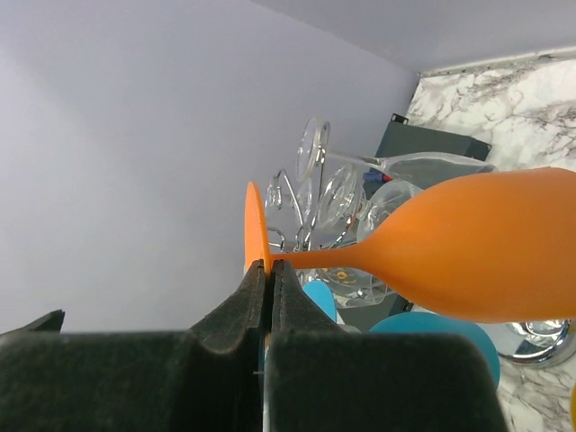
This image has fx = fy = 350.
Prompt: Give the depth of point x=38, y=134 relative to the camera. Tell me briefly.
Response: Roughly 73.0 cm.

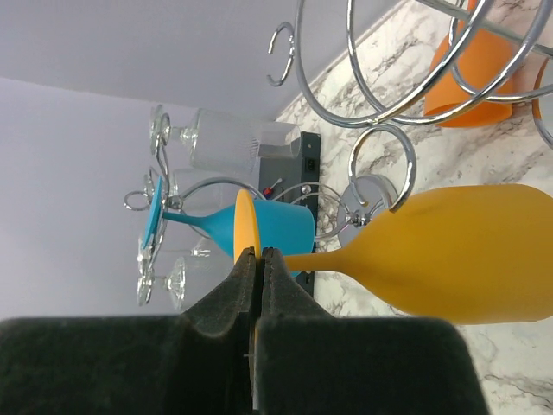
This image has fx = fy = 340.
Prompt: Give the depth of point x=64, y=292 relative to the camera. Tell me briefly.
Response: Roughly 83.5 cm.

